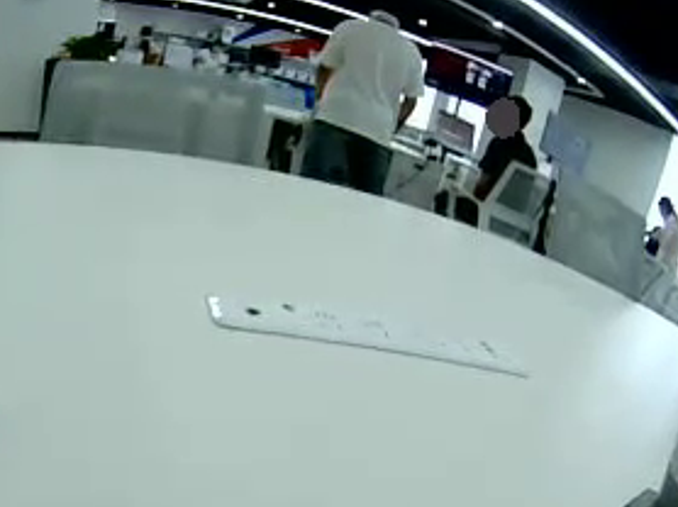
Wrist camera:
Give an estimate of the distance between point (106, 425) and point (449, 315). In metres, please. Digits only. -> 0.379
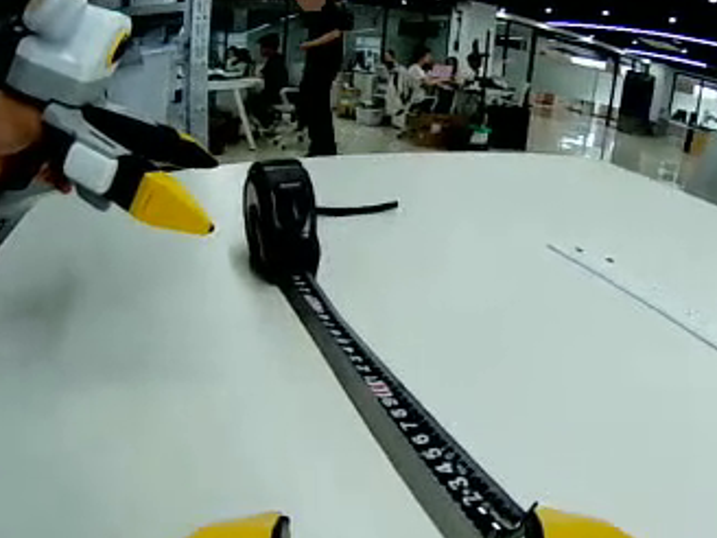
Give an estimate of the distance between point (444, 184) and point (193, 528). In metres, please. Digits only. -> 0.563
